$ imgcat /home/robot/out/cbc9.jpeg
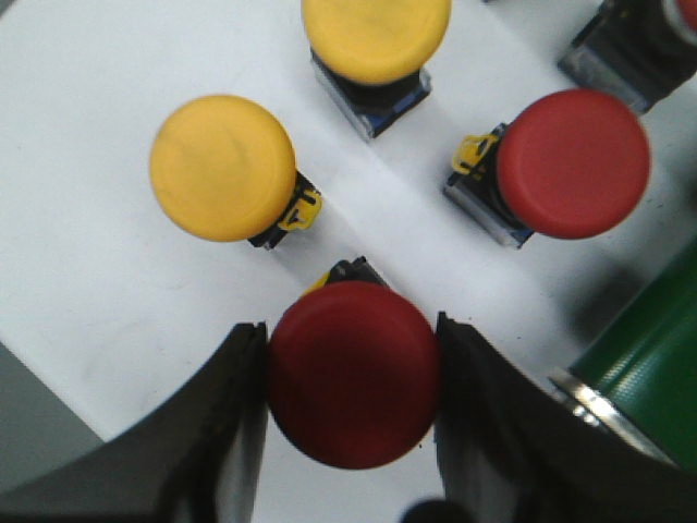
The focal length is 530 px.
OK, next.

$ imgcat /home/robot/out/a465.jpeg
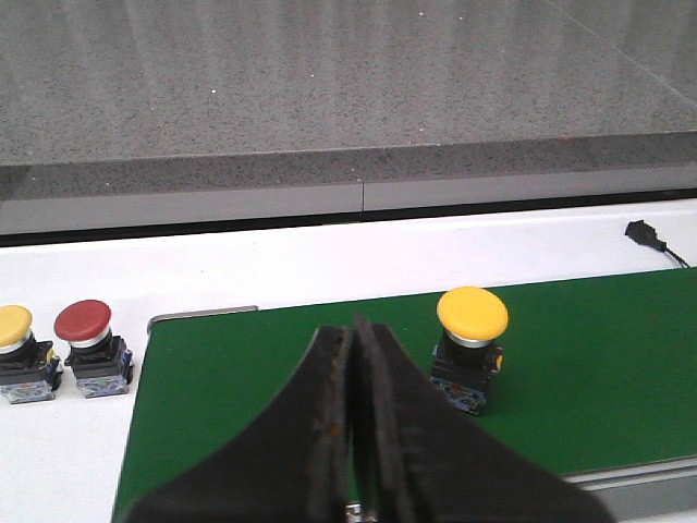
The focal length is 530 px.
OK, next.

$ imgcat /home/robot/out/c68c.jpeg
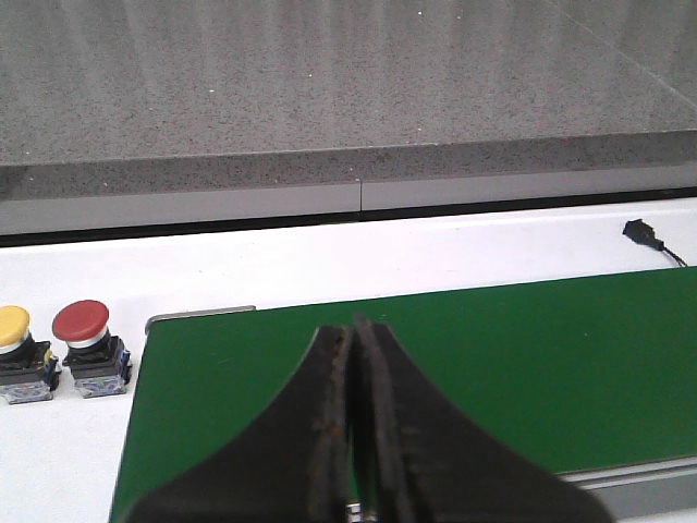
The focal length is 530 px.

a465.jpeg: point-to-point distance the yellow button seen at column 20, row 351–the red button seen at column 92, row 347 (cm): 5.2
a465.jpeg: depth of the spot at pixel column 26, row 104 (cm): 60.8
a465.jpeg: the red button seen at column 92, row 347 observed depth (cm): 39.0
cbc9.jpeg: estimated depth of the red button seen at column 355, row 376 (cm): 11.0
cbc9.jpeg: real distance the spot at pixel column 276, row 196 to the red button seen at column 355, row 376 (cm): 5.3
